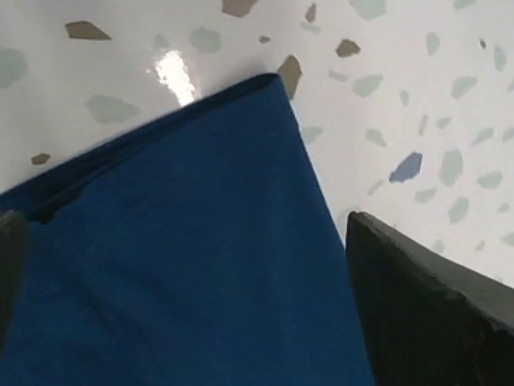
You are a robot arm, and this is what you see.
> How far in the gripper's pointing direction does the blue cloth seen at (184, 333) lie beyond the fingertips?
approximately 23 mm
